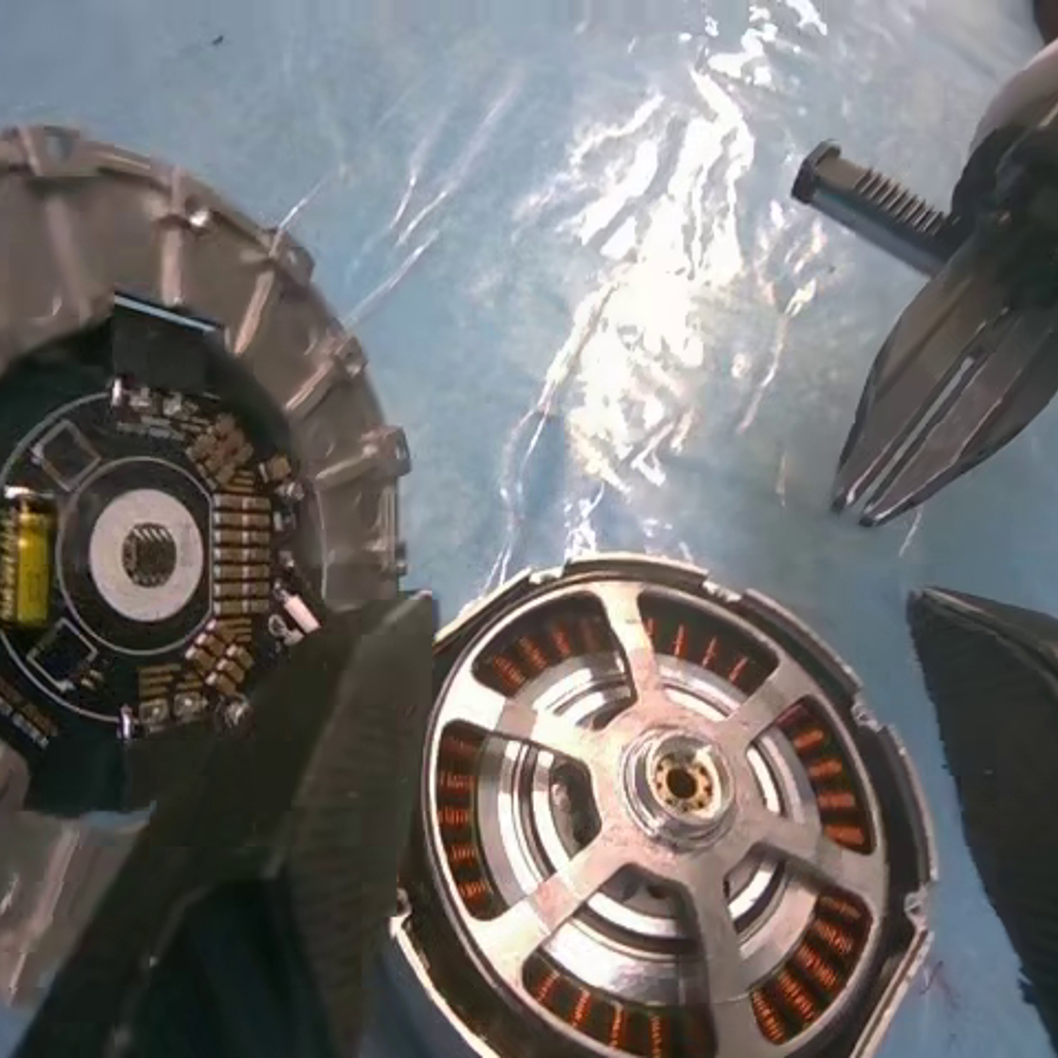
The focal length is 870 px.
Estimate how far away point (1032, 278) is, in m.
0.166
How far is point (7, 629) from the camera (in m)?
0.090
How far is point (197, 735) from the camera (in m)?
0.109
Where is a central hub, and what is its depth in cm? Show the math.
Pixel: (677, 776)
Edge pixels: (678, 730), (678, 843)
Apparent size = 843 - 730 = 113 px
Real size ≈ 1.8 cm
Depth = focal length * real size / apparent size = 870 * 1.8 / 113 = 13.9 cm
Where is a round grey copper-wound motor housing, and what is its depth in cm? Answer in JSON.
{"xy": [12, 236], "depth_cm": 8.7}
